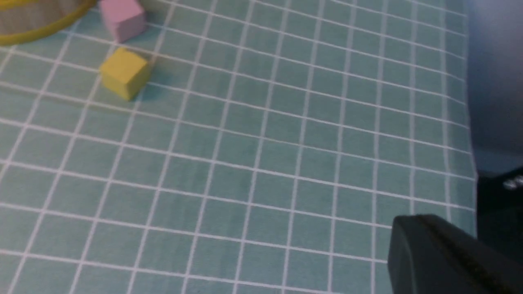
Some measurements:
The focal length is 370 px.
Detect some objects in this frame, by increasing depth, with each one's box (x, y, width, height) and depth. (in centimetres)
- yellow cube: [99, 47, 51, 53]; 38.3 cm
- pink cube: [100, 0, 46, 42]; 40.6 cm

